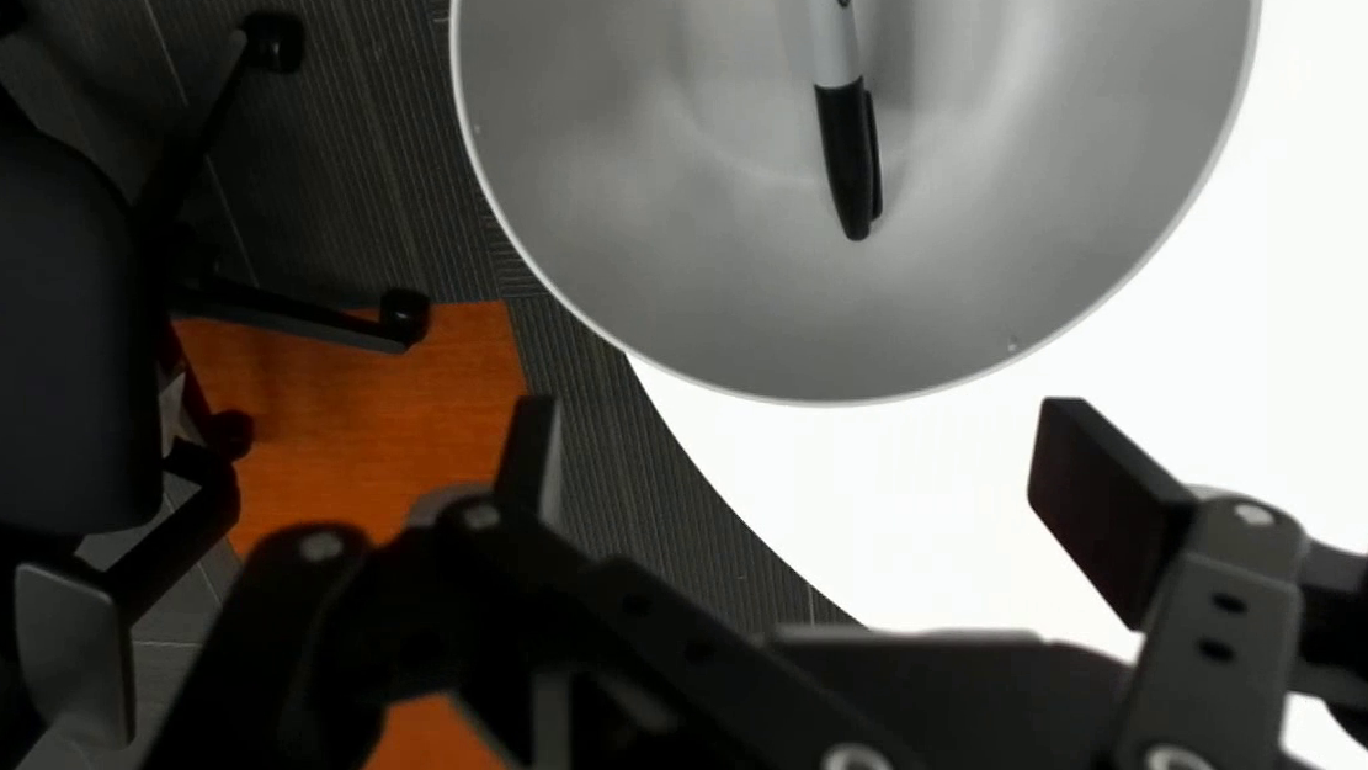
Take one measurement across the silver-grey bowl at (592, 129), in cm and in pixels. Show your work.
Physical size ≈ 16.9 cm
Opposite edges: (466, 144), (1223, 144)
Size in pixels = 1223 - 466 = 757 px
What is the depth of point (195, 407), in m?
1.25
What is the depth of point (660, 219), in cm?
26.5
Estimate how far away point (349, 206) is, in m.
1.15
